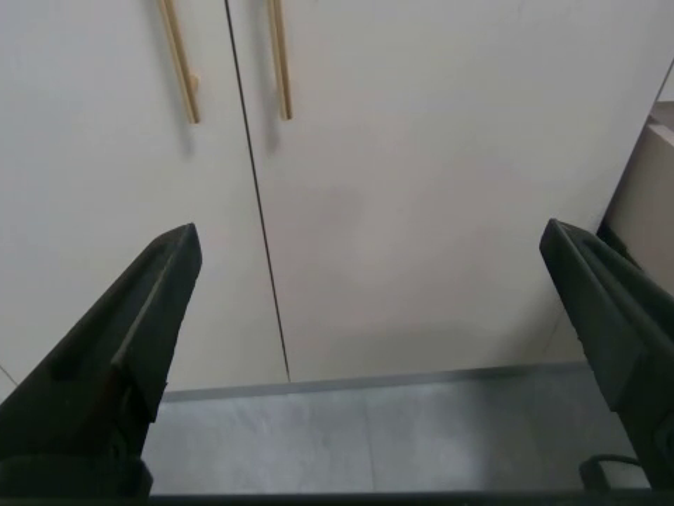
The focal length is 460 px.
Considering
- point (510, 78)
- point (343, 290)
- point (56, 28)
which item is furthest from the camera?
point (343, 290)

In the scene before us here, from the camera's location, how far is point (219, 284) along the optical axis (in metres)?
0.480

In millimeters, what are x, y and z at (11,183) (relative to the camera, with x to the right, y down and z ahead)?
(-273, -58, 382)

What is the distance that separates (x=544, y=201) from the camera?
45.7 centimetres

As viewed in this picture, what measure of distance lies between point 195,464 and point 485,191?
56.8 centimetres

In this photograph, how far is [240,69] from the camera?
34.1 centimetres

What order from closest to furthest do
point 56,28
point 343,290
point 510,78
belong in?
point 56,28, point 510,78, point 343,290

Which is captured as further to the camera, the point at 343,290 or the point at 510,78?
the point at 343,290

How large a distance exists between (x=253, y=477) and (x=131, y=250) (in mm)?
406

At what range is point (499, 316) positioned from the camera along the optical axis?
1.870 feet

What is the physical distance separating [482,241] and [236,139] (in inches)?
10.66

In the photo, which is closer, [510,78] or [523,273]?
[510,78]

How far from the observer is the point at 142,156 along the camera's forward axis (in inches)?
14.94

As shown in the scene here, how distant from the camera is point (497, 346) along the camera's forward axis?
611 millimetres

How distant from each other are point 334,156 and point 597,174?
0.858 ft

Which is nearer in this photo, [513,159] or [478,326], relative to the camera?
[513,159]

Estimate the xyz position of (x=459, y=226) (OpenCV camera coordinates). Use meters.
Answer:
(0.125, -0.027, 0.465)

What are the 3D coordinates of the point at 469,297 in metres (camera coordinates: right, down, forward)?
(0.157, 0.052, 0.539)

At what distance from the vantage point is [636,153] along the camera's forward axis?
0.451m

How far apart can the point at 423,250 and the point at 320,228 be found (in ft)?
0.374

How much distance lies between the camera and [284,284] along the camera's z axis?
490 mm

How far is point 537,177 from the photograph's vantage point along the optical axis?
438 mm

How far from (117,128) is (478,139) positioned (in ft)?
0.989
